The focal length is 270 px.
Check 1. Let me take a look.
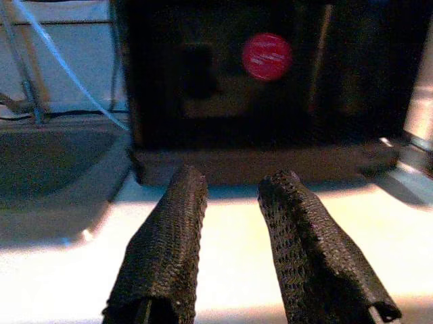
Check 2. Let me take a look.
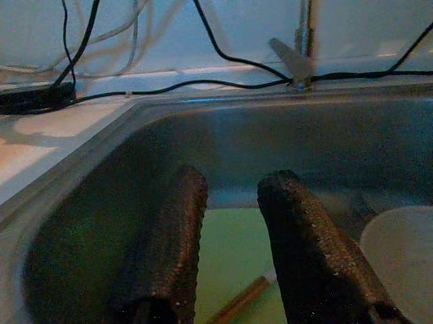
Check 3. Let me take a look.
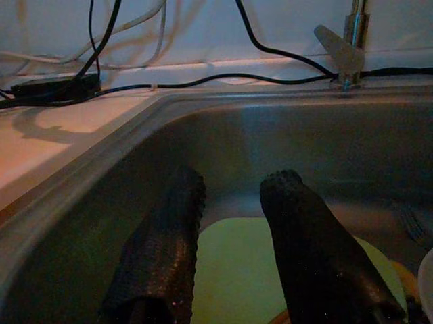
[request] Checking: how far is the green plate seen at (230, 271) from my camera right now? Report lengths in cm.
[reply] 31.4 cm.
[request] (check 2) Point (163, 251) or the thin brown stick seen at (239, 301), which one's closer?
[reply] Point (163, 251).
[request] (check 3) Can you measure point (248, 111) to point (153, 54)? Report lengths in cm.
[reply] 21.0 cm.
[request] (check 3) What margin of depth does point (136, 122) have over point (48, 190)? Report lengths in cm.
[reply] 12.5 cm.
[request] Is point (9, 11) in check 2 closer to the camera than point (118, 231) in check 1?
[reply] No.
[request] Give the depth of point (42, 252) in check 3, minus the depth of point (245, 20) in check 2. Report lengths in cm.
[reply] -27.5 cm.
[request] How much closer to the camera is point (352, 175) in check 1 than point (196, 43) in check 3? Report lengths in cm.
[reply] 14.8 cm.
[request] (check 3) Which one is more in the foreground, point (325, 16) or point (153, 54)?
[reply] Point (325, 16).
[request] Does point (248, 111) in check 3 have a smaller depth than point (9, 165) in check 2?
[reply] No.
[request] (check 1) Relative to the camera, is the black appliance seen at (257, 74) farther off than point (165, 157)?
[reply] Yes.
